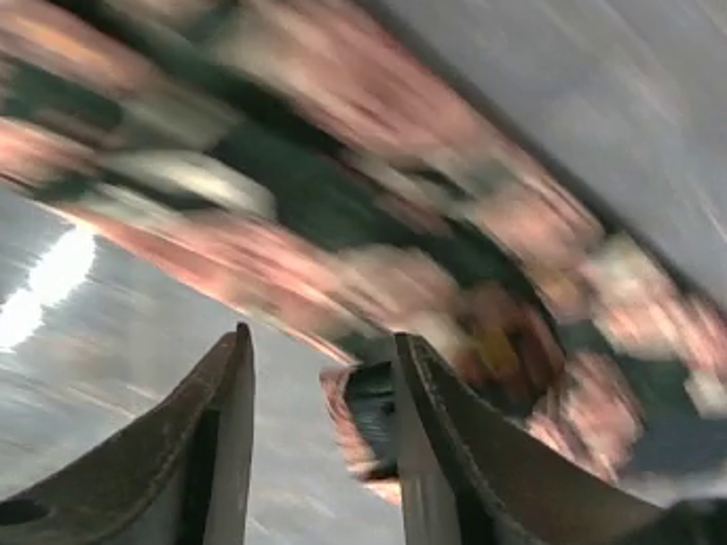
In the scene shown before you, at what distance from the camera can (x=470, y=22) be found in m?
0.135

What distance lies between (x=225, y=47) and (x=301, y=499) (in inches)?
6.97

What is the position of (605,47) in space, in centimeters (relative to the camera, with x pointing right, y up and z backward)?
(4.2, 3.9, -14.4)

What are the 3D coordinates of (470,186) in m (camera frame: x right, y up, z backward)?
(0.021, 0.017, -0.165)

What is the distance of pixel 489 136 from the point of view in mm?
156

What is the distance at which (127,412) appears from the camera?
0.213 meters

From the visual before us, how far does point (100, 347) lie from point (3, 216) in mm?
47

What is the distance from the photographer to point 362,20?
0.130 meters

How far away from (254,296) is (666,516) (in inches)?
5.43

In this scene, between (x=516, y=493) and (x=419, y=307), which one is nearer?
(x=516, y=493)

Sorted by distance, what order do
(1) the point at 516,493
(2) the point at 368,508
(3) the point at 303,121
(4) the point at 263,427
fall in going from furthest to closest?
1. (2) the point at 368,508
2. (4) the point at 263,427
3. (3) the point at 303,121
4. (1) the point at 516,493

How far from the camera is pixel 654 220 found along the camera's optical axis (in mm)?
185

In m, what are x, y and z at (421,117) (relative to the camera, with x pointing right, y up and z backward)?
(0.010, 0.028, -0.146)

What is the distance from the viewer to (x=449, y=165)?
0.522 ft

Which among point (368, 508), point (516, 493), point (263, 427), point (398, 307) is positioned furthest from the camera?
point (368, 508)

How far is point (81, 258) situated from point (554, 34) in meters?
0.100

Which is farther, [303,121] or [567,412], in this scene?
[567,412]

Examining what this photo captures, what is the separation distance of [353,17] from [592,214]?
7.7cm

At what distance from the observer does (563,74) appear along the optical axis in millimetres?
148

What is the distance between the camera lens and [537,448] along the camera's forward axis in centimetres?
9.4

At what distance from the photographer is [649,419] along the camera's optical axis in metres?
0.244

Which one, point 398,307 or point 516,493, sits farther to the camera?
point 398,307
